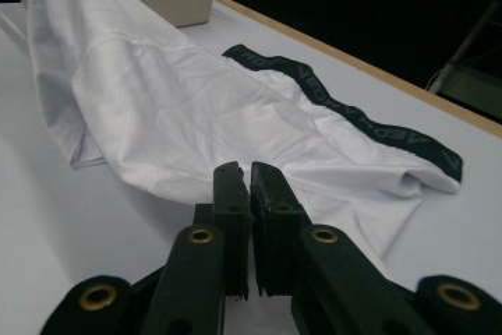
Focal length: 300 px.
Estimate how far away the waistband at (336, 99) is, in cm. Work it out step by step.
Real span ~ 29.4 cm
Edges: (238, 44), (462, 170)
Span in the image = sqrt((462 - 238)**2 + (170 - 44)**2) = 257 px
Depth = focal length * real span / span in the image = 300 * 29.4 / 257 = 34.3 cm
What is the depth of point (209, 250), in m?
0.065
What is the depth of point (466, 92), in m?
1.446
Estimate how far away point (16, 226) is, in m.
0.189
